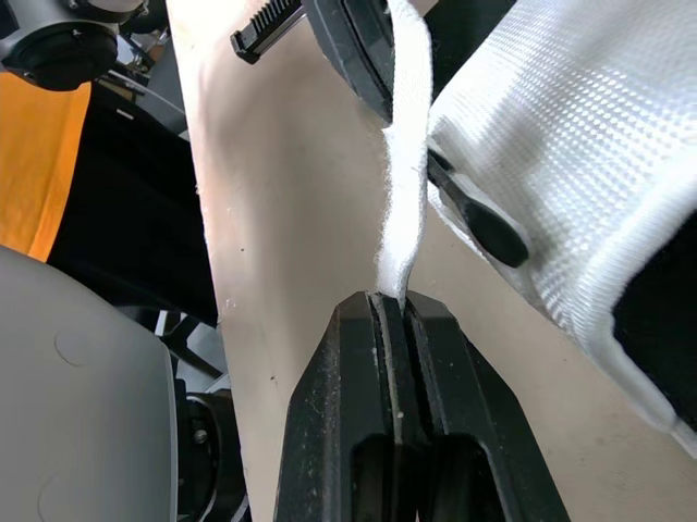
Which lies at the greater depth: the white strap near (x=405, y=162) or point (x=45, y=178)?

It's point (x=45, y=178).

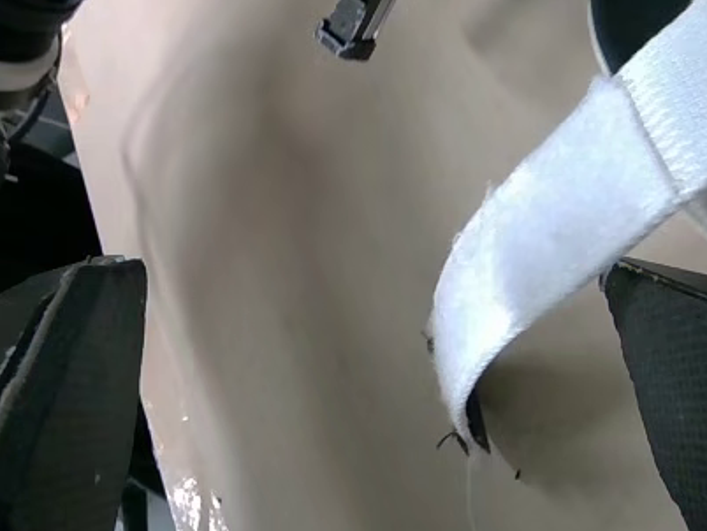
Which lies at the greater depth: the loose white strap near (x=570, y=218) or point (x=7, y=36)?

It's point (x=7, y=36).

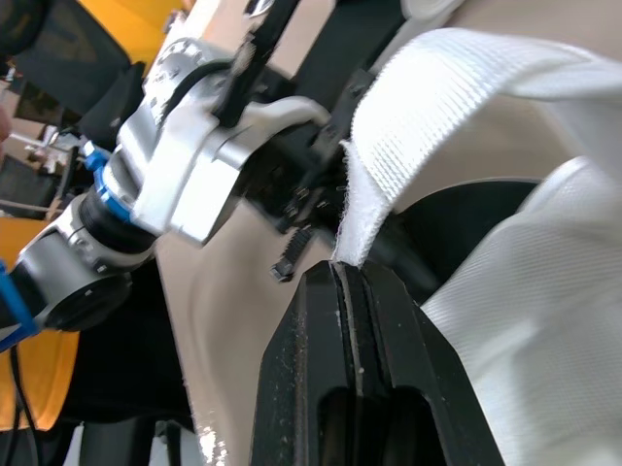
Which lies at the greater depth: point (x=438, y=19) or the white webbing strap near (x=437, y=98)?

It's point (x=438, y=19).

